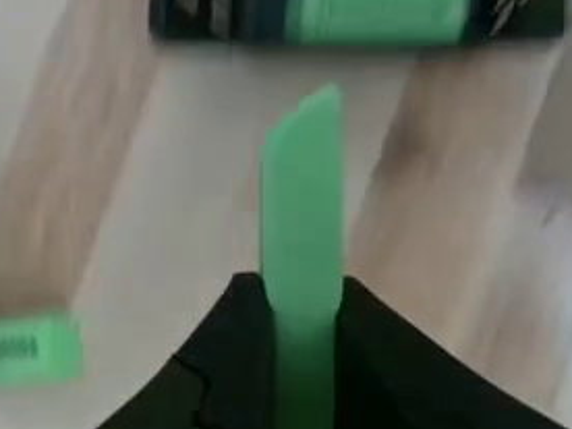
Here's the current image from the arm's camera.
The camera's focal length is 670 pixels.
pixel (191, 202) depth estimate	24 cm
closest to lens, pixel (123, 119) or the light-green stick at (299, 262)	the light-green stick at (299, 262)
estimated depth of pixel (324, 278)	10 cm
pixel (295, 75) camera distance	23 cm
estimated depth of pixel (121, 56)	24 cm
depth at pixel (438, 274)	22 cm
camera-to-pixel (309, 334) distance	9 cm
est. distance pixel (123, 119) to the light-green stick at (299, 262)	16 cm
